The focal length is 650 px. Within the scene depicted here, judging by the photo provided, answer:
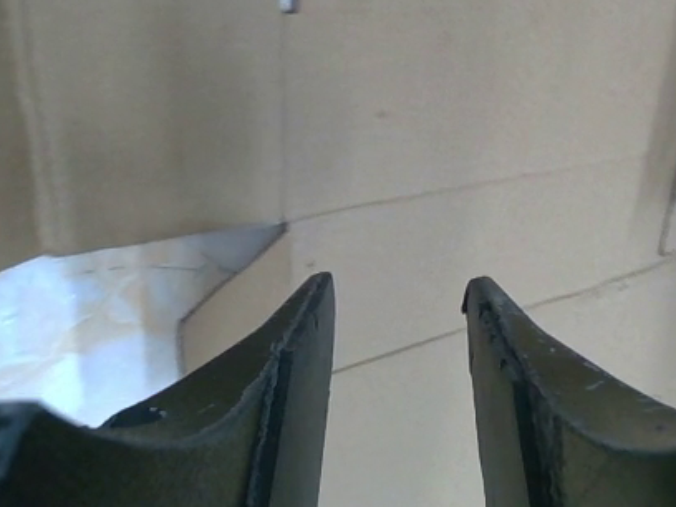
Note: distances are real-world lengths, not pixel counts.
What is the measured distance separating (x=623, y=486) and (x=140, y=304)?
161 mm

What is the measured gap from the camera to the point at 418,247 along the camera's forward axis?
0.230 m

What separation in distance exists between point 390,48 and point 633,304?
202mm

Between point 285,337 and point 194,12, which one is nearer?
point 285,337

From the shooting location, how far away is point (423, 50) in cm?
19.8

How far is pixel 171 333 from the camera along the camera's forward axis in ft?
0.646

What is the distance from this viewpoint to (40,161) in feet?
0.519

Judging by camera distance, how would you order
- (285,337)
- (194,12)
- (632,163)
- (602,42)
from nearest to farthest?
(285,337)
(194,12)
(602,42)
(632,163)

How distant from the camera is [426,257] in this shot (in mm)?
234

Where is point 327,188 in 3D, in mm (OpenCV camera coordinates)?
(-3, -20, 202)

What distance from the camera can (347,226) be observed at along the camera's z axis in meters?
0.211

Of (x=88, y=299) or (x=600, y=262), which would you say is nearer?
(x=88, y=299)

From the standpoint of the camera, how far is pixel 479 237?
0.798ft

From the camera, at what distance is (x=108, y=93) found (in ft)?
0.529

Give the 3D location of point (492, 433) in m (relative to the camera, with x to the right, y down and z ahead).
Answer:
(0.026, 0.031, 0.110)

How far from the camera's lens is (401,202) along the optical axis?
0.218 meters

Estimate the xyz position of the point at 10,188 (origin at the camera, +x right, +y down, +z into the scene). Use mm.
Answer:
(-74, -15, 154)

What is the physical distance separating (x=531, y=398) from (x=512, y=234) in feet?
0.582

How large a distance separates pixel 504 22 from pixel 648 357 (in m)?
0.224

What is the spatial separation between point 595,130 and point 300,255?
0.134 metres

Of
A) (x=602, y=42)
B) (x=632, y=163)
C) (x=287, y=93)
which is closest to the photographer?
(x=287, y=93)

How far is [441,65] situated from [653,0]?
0.105m
